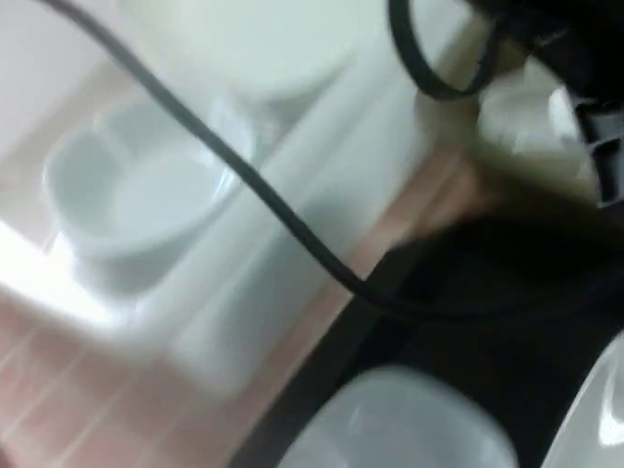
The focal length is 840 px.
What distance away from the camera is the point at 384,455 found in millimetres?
494

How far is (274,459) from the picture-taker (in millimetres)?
490

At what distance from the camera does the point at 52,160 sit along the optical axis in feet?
1.750

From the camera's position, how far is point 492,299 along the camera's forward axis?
1.782ft

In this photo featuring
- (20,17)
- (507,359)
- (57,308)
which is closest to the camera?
(57,308)

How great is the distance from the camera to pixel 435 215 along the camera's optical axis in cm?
59.0

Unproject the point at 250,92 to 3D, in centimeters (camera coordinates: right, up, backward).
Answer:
(-4.3, 10.1, -60.3)

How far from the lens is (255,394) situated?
552 millimetres

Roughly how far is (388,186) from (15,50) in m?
0.344

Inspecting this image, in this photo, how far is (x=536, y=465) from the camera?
18.59 inches

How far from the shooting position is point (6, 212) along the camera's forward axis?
2.351ft

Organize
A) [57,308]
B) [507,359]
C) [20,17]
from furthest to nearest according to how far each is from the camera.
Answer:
[20,17], [507,359], [57,308]

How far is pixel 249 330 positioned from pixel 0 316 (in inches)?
9.15

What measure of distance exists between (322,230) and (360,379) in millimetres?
99

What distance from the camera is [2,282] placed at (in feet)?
1.529

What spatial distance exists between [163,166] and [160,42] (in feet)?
0.543

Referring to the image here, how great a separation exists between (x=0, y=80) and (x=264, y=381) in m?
0.359

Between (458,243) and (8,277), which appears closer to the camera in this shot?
(8,277)

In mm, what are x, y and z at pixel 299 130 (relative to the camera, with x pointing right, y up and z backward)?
(-6, 57, -467)

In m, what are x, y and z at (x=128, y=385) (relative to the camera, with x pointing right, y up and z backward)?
(-0.125, -0.103, -0.586)

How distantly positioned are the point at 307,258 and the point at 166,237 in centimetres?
10.3

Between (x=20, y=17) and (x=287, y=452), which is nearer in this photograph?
(x=287, y=452)
